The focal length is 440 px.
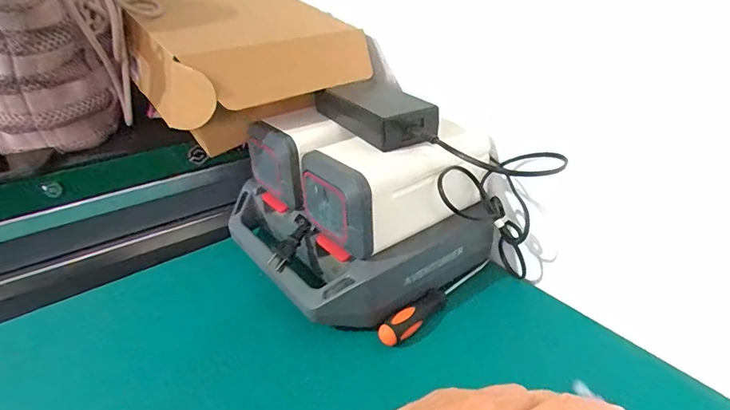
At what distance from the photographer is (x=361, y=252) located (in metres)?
0.448

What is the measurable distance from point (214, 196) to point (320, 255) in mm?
267

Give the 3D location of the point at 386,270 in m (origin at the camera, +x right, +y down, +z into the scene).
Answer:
(0.022, 0.065, 0.442)

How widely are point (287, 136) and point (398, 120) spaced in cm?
13.9

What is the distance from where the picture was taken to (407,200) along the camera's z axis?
0.451 m

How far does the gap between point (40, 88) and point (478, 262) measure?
57.5cm

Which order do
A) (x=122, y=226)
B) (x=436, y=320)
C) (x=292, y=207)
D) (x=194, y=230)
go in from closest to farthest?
1. (x=436, y=320)
2. (x=292, y=207)
3. (x=122, y=226)
4. (x=194, y=230)

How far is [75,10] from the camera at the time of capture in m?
0.519

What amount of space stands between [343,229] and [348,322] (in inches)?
3.86

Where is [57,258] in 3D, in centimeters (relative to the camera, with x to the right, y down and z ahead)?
(-40.5, 7.0, 58.6)

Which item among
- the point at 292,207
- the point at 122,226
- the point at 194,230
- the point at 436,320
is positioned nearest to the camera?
the point at 436,320

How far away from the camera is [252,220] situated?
1.954 feet

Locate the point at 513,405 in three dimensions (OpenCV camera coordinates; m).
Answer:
(0.077, 0.105, 0.232)

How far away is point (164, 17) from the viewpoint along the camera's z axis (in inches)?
23.97

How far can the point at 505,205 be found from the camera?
52.3 centimetres

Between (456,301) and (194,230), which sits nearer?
(456,301)

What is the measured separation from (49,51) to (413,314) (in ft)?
1.668

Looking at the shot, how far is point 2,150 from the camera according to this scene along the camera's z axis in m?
0.574

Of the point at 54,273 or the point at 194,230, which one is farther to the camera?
the point at 194,230

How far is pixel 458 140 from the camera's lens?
49.4 cm

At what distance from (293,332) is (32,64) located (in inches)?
18.43

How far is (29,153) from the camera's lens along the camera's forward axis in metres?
0.574
